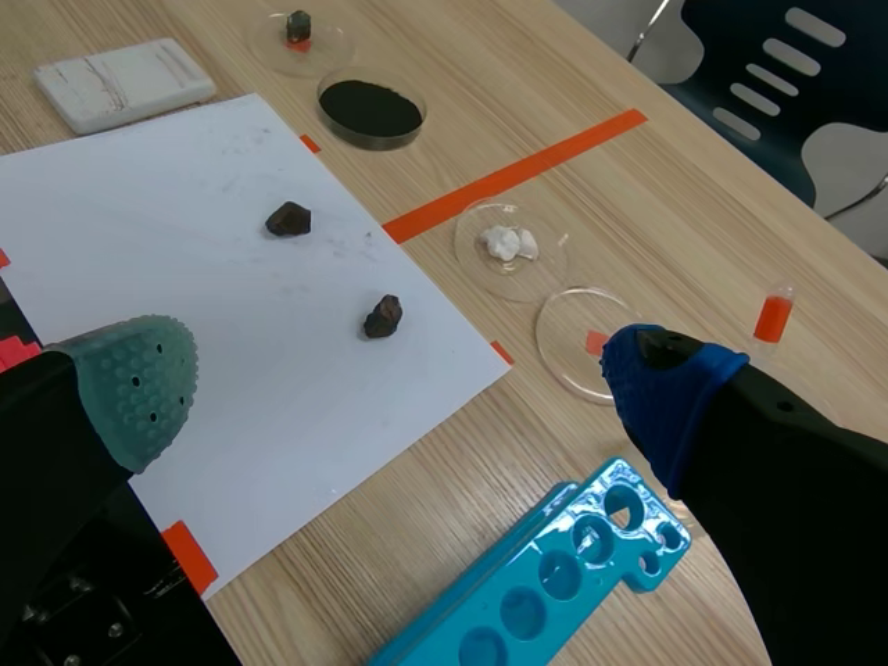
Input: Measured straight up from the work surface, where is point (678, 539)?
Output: 7.2 centimetres.
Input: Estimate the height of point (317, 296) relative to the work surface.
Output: 0.0 centimetres.
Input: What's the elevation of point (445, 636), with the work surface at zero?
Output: 7.0 centimetres.
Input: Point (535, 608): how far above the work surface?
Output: 7.0 centimetres.
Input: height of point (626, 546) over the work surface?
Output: 7.3 centimetres.
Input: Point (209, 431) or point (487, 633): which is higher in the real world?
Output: Point (487, 633).
